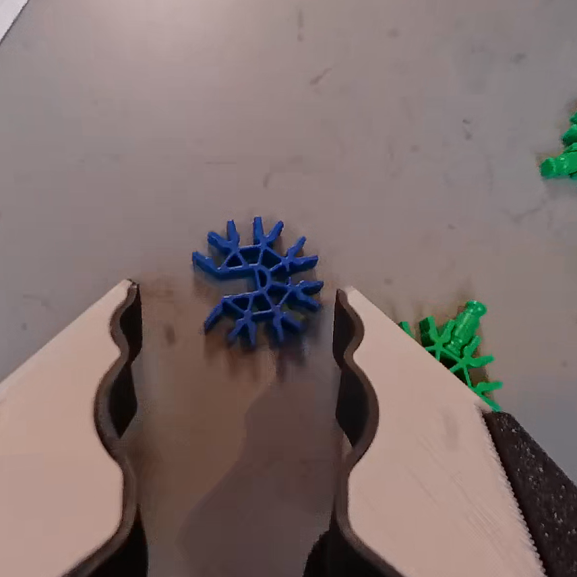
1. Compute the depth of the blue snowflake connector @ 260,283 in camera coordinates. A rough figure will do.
156 millimeters or so.
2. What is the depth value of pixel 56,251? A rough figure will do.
Estimated at 152 millimeters.
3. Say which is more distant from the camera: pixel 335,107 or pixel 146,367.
pixel 335,107
